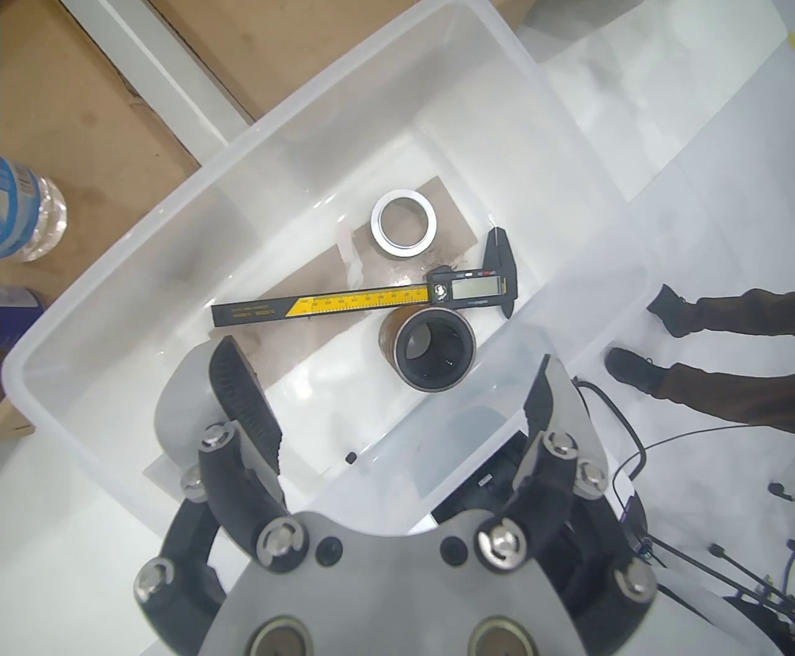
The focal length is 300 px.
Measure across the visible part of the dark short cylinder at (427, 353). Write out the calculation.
Actual size ≈ 4.9 cm
Opposite edges: (427, 307), (427, 392)
Size in the image = 392 − 307 = 85 px
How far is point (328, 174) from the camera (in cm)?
20.0
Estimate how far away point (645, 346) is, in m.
1.093
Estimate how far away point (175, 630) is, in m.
0.055
